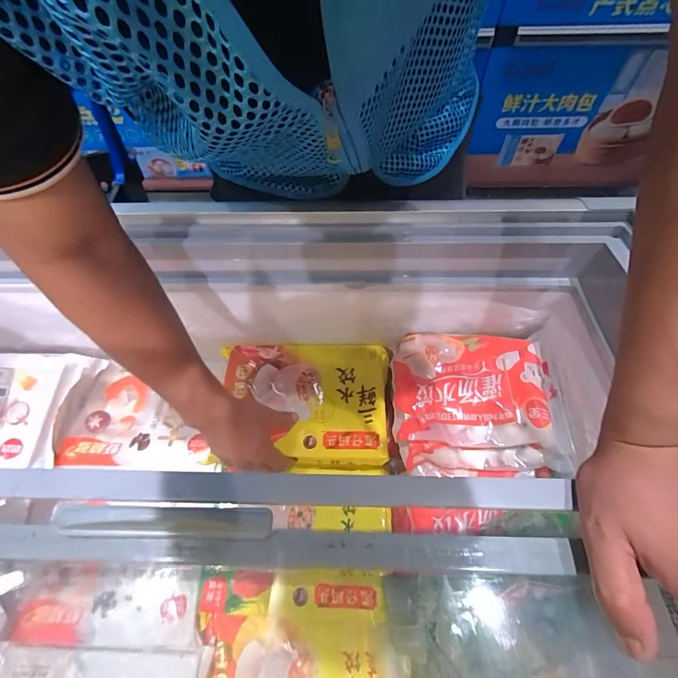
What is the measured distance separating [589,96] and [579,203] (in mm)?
1274

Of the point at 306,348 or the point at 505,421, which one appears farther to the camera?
the point at 306,348

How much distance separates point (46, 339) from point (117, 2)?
688mm

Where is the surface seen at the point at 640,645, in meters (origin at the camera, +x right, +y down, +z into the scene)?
(0.163, 0.166, 0.200)

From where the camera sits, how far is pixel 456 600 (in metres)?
0.422

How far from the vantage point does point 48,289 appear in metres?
0.306

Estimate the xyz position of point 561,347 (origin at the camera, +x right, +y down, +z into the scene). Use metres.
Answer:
(0.322, 0.012, 0.530)

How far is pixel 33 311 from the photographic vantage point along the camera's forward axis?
594 mm

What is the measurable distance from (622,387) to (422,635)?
1.334ft

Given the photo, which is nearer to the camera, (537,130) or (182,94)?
(182,94)

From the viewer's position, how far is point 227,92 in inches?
6.70

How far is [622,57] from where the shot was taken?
122.3 cm

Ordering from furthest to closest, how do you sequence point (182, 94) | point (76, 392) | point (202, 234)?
1. point (76, 392)
2. point (202, 234)
3. point (182, 94)

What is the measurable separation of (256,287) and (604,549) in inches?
17.76

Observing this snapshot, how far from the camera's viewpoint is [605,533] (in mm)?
219

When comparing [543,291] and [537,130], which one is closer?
[543,291]

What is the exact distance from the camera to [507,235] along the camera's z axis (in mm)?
458

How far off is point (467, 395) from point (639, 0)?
1388mm

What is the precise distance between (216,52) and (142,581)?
0.648m

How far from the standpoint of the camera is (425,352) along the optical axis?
57.0 cm

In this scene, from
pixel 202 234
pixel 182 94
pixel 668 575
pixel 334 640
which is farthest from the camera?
pixel 334 640

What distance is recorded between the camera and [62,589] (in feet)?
1.697

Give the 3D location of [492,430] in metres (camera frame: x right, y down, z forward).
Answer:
(0.220, 0.130, 0.526)
